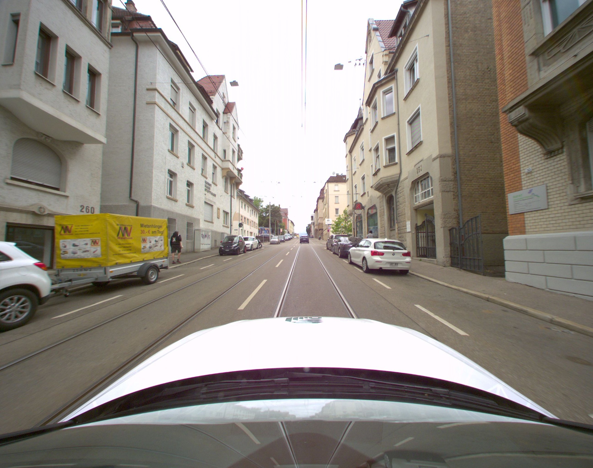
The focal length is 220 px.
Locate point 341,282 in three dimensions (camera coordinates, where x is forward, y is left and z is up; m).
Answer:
(6.98, -1.29, -1.55)

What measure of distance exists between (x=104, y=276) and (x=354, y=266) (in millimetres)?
9217

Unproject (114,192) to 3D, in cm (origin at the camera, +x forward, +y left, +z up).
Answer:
(1320, 1111, 236)

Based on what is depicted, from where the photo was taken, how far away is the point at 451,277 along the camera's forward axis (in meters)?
7.58

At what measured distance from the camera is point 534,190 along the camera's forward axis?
18.9 feet

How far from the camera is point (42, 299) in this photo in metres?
4.20

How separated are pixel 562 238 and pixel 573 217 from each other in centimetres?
50

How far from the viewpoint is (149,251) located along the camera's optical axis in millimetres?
7404

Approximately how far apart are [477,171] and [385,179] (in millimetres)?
5260

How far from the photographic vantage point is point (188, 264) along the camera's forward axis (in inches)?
500

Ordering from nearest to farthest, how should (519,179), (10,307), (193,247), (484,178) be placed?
(10,307)
(519,179)
(484,178)
(193,247)

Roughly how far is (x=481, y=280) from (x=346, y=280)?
161 inches

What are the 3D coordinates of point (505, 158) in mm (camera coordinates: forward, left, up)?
(6611, -6102, 2179)

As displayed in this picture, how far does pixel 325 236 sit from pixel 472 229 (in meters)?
50.8

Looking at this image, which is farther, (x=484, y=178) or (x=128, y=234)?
(x=484, y=178)

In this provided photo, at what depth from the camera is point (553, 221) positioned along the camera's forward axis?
5.38 metres

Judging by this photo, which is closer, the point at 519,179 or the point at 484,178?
the point at 519,179

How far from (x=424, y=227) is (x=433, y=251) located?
211 cm

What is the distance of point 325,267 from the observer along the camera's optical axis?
33.6 ft

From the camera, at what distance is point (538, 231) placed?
572 centimetres

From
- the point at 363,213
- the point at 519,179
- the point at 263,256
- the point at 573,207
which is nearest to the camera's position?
the point at 573,207

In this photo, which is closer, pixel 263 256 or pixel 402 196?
pixel 402 196

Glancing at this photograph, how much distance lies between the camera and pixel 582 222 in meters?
4.82
